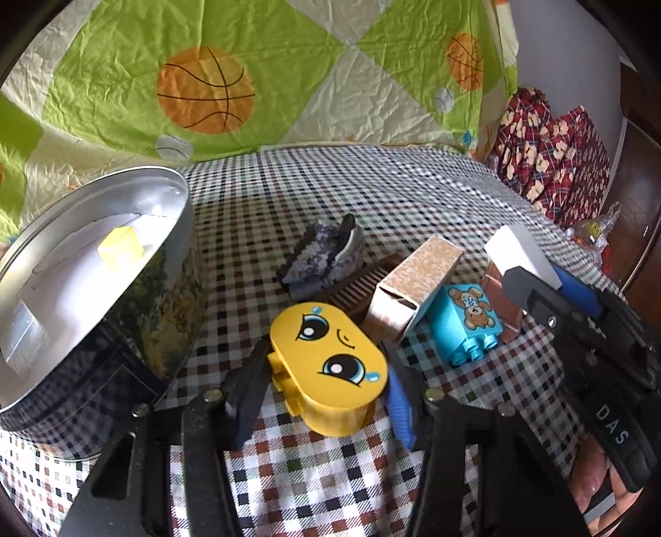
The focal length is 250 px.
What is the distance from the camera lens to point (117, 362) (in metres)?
0.078

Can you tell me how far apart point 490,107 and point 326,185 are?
0.625 meters

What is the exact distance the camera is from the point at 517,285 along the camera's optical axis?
0.104 metres

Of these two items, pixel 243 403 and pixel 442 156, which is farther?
pixel 442 156

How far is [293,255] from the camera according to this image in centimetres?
16.5

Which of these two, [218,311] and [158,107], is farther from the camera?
[158,107]

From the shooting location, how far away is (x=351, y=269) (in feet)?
0.540

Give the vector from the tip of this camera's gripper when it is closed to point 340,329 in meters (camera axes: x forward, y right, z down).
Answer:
(-0.016, 0.008, -0.013)

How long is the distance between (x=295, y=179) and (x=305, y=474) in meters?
0.324

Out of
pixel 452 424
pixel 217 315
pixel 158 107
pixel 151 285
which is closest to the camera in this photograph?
pixel 452 424

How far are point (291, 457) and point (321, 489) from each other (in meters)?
0.022

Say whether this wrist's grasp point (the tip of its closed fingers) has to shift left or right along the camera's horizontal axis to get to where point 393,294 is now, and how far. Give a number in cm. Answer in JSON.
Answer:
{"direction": "right", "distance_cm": 3.6}

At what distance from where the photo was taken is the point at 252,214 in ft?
0.822

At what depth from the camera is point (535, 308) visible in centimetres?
9.2

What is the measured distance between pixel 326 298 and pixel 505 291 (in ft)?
0.350

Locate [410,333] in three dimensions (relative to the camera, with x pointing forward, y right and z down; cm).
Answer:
(15.6, 5.7, 3.3)

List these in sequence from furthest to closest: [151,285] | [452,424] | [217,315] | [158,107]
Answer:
[158,107], [217,315], [151,285], [452,424]

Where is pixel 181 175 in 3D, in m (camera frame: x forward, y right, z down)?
(0.159, -0.108, -0.082)

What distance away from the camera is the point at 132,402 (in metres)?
0.090

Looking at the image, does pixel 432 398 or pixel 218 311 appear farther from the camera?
pixel 218 311

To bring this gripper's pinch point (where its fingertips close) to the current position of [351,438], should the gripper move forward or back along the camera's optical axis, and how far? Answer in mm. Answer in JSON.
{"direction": "back", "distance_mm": 22}

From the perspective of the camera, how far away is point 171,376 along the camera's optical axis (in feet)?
0.389

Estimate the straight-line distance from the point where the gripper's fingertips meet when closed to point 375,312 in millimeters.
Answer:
34

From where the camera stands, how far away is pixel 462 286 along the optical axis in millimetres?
145

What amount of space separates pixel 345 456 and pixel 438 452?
0.067 meters

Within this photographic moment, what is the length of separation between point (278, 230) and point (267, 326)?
0.354 ft

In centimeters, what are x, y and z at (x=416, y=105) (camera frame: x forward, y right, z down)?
(41.2, 19.8, -37.5)
